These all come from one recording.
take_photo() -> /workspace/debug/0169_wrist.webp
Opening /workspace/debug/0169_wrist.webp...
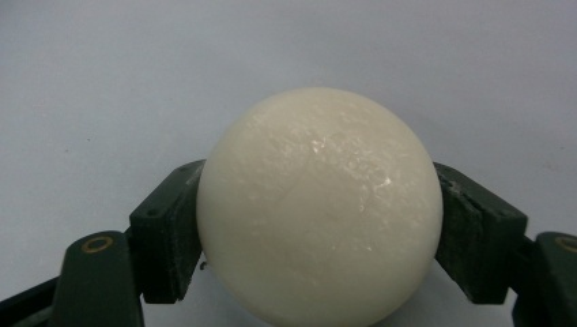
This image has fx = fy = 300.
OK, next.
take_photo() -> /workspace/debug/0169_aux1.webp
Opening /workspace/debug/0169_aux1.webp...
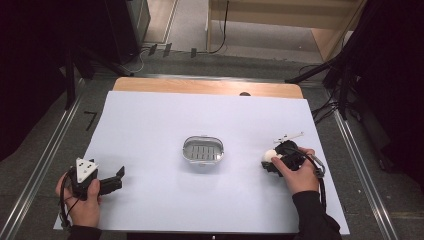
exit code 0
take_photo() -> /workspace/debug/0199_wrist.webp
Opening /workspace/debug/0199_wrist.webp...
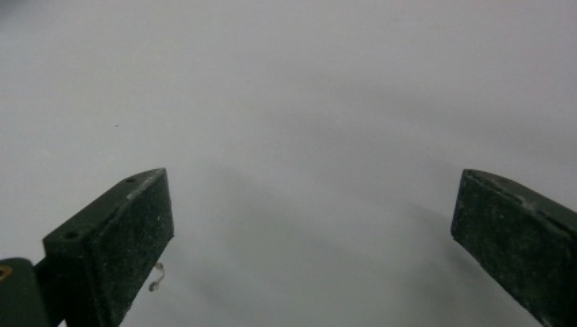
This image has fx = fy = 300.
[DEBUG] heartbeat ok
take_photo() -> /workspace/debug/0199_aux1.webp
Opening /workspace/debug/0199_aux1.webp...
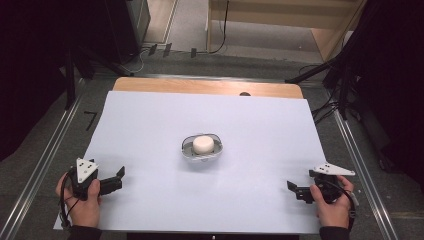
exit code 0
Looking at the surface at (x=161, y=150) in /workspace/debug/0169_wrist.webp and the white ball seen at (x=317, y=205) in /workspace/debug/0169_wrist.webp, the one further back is the surface at (x=161, y=150) in /workspace/debug/0169_wrist.webp.
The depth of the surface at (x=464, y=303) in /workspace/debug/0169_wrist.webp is 3.8in.
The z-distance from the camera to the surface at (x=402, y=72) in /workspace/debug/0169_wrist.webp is 4.4in.
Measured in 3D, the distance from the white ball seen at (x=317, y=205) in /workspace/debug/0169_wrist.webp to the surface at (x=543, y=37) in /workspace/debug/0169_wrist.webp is 4.5in.
